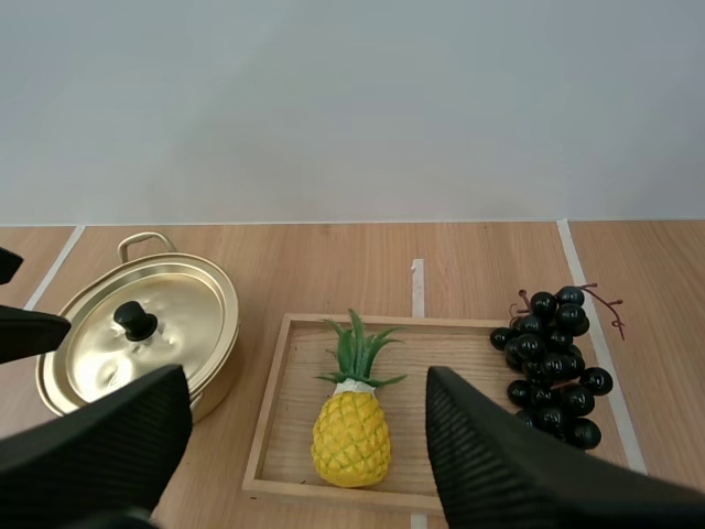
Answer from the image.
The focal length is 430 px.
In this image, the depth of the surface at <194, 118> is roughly 42.8 cm.
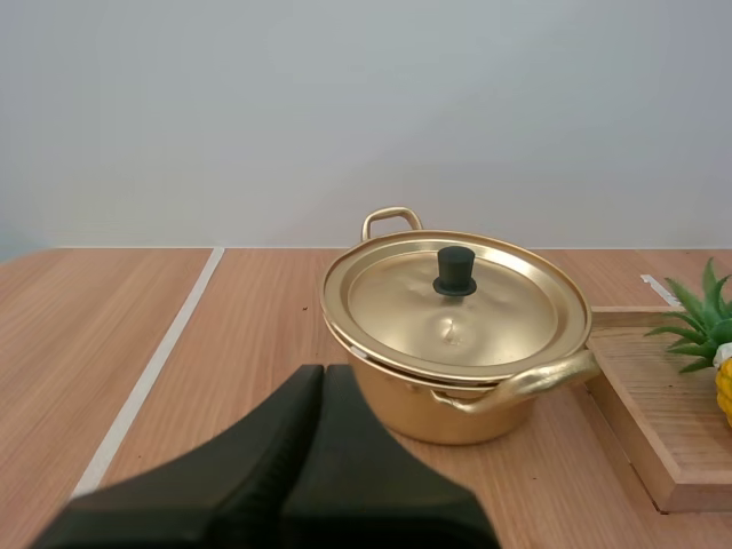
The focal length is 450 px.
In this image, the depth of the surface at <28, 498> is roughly 23.7 cm.
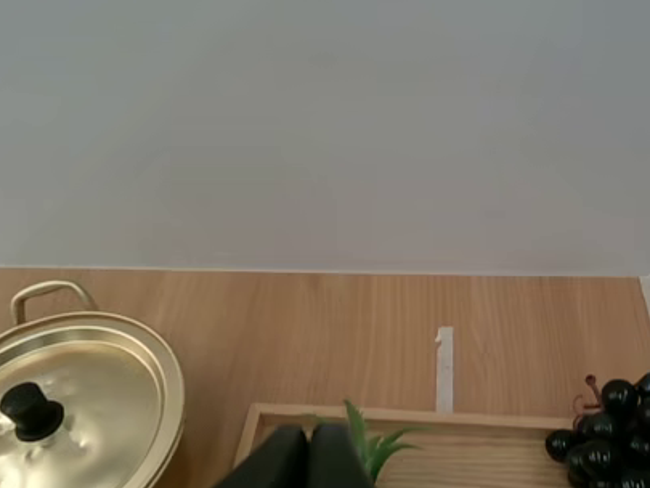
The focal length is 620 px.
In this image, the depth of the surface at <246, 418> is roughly 44.1 cm.
